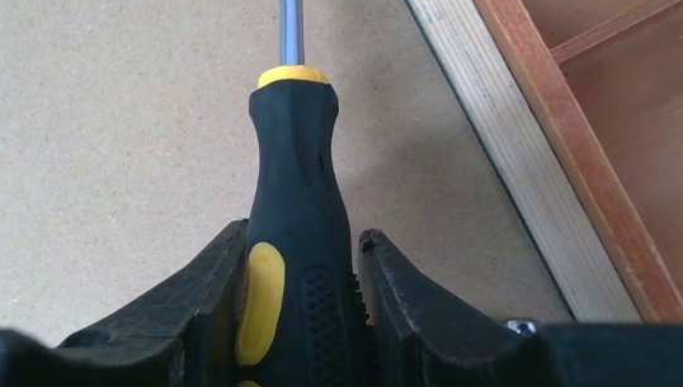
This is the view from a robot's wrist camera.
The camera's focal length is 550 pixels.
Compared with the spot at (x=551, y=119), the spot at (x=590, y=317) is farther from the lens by 3 centimetres.
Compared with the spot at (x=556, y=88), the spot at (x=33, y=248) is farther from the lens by 9 centimetres.
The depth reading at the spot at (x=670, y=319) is 12 centimetres.
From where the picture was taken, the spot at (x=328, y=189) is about 12 centimetres away.
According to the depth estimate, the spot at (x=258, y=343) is 10 centimetres from the camera.
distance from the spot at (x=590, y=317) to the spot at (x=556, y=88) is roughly 7 centimetres
